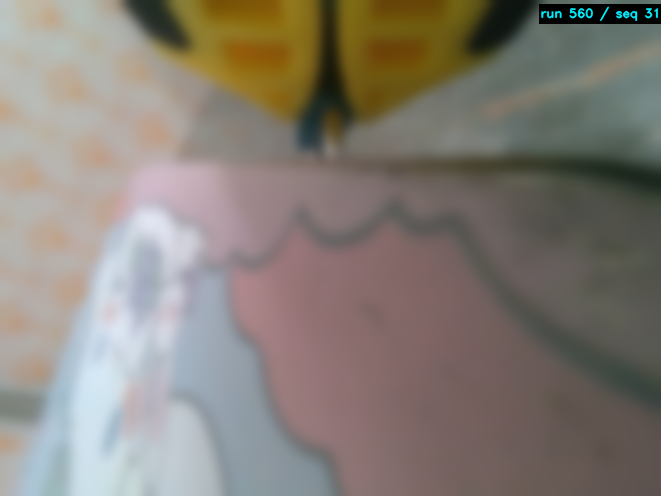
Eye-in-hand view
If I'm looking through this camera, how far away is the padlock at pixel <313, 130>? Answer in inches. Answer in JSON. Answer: {"value_in": 3.3}
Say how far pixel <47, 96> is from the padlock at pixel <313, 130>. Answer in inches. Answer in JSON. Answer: {"value_in": 25.7}
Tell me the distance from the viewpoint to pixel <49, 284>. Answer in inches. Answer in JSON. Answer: {"value_in": 24.6}
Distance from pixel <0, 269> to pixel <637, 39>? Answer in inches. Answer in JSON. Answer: {"value_in": 29.7}
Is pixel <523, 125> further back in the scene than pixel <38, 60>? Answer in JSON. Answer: {"value": false}
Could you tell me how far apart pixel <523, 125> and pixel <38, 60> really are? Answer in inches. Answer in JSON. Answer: {"value_in": 26.2}
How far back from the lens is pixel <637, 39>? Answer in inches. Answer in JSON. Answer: {"value_in": 4.5}
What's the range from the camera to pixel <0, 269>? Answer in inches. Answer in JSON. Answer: {"value_in": 23.3}
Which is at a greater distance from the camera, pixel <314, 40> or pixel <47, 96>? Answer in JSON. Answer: {"value": "pixel <47, 96>"}
